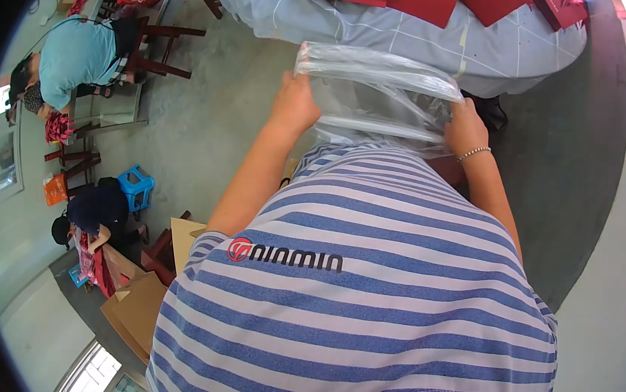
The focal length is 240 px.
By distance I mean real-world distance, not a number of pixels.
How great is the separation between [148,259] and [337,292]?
1.473 m

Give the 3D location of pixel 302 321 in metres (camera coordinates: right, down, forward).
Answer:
(-0.007, 0.069, 0.118)

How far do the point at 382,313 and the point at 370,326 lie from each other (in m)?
0.012

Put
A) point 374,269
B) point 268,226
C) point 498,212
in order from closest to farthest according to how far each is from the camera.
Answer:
point 374,269
point 268,226
point 498,212

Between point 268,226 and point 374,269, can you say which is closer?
point 374,269

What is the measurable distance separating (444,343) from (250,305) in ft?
0.378

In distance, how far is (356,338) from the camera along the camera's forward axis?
0.112m

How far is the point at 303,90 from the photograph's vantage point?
0.343m

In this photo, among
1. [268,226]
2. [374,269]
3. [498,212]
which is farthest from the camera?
[498,212]

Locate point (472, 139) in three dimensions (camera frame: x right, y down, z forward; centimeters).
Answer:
(24.7, -9.1, 29.7)

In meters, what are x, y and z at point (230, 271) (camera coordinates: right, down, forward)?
(-0.055, 0.049, 0.141)

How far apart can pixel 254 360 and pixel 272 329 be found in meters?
0.022

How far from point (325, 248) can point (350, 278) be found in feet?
0.086

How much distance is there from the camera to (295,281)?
13.0cm

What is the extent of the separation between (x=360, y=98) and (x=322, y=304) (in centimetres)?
39.5

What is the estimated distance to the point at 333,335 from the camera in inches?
4.45

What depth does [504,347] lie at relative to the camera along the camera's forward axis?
9.4 centimetres

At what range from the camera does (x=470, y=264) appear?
0.145 meters

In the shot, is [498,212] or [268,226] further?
[498,212]

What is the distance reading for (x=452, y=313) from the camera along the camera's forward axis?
0.114 m

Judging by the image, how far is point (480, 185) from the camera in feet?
0.940

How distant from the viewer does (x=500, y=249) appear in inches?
5.98
